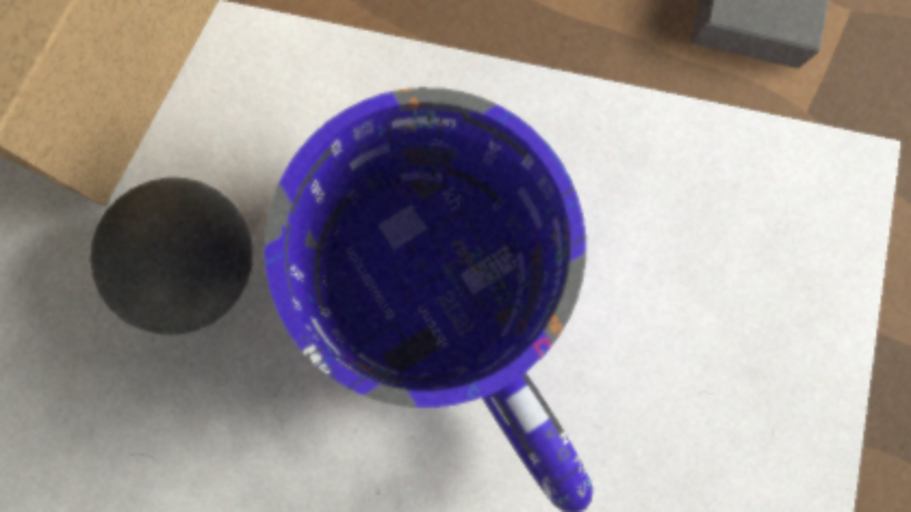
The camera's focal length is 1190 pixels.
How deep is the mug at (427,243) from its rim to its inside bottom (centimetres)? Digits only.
8.3
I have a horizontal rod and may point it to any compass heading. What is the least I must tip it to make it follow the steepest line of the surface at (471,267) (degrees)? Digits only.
0
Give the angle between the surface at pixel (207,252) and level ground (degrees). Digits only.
35
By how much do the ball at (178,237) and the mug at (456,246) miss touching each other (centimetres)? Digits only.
1.3
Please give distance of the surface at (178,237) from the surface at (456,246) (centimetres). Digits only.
8.2
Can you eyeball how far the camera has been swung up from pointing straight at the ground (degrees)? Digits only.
6
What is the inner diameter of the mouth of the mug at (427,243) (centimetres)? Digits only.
6.4
